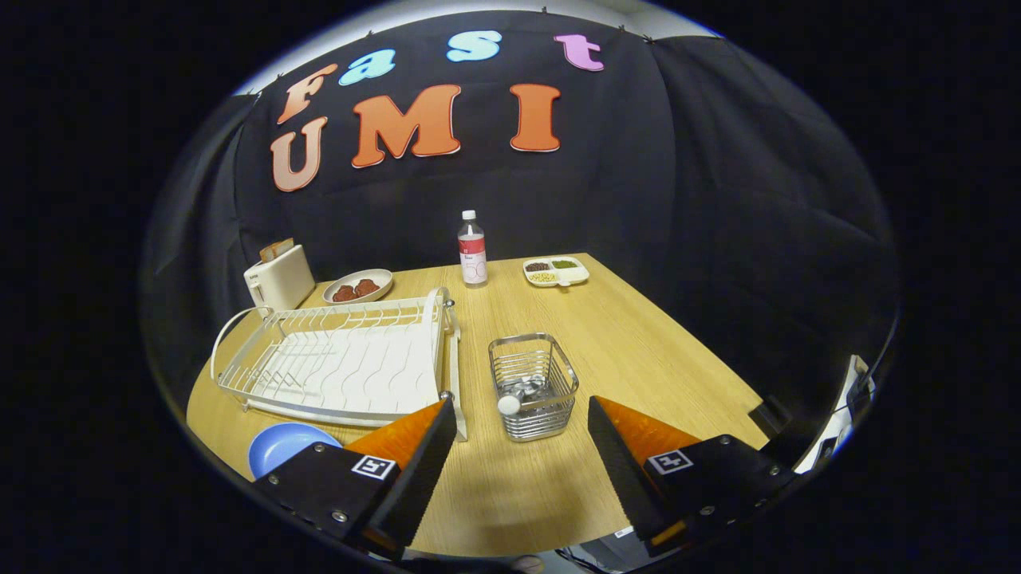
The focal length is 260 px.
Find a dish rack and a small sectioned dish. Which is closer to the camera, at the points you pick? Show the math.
Dish rack: at (338, 365), depth ≈ 32.2 cm
Small sectioned dish: at (561, 276), depth ≈ 57.1 cm
Compare the depths: 32.2 < 57.1
Answer: dish rack
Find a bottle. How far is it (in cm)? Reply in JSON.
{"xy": [469, 236], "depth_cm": 50.4}
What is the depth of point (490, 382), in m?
0.322
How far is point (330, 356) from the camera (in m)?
0.337
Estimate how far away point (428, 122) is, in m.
0.552
